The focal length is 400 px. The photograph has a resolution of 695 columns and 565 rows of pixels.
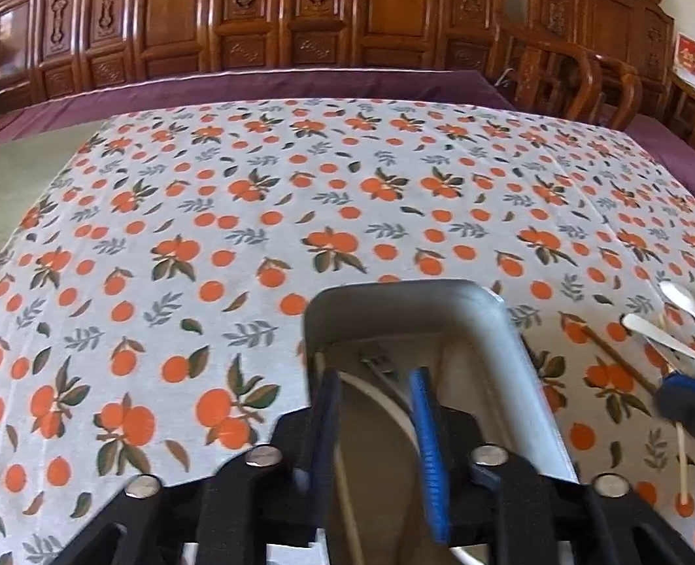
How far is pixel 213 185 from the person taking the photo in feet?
1.349

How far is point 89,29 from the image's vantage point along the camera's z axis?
949 millimetres

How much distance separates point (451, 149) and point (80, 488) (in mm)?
527

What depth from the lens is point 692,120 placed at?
100.5 cm

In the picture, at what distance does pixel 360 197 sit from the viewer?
40.2 cm

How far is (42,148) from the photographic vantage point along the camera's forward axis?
505 mm

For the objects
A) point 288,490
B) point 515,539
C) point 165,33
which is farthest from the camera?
point 165,33

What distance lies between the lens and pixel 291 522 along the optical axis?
6.6 centimetres

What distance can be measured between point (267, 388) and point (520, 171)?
16.14 inches

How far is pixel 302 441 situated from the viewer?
3.46 inches

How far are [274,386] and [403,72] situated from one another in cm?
109.6

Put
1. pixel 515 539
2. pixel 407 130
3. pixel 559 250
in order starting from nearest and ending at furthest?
1. pixel 515 539
2. pixel 559 250
3. pixel 407 130

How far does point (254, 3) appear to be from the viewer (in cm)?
99.0

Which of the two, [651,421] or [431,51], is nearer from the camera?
[651,421]

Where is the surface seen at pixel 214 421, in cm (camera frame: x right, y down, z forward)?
(-8.3, 8.6, 23.0)

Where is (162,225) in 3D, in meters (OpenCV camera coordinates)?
(-0.182, -0.054, 0.362)

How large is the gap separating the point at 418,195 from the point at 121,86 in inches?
45.10

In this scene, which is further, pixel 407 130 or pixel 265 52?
pixel 265 52

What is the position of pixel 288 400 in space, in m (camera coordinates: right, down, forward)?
(-0.038, 0.074, 0.244)

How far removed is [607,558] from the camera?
0.148 ft

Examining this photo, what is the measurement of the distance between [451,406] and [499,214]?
0.234 m

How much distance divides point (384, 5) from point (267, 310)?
1142 millimetres

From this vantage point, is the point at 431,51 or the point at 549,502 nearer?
the point at 549,502
